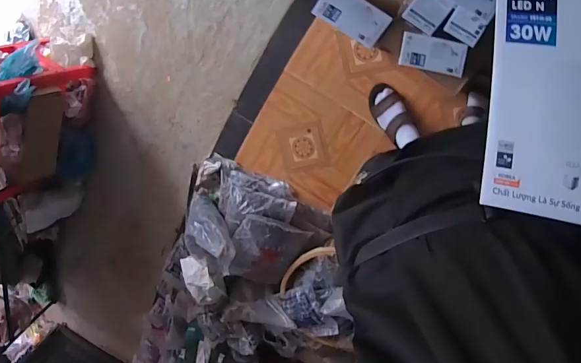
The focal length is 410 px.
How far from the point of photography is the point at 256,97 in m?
1.372

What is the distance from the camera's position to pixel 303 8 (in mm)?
1235

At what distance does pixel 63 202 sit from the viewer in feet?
5.246

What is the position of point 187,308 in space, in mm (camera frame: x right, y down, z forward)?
(-422, 481, 1513)

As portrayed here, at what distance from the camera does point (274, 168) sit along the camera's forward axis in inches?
55.74

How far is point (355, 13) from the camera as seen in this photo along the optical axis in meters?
0.932

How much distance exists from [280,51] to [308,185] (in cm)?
46.8

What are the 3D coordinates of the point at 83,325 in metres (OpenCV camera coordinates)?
(-1.248, 0.770, 2.039)

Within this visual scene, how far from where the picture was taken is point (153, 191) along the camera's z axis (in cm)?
169.4

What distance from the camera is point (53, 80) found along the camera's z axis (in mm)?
1262

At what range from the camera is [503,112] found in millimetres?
240

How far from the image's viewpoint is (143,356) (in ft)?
5.767

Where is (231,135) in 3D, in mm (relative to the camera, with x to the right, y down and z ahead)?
(-214, -165, 1431)
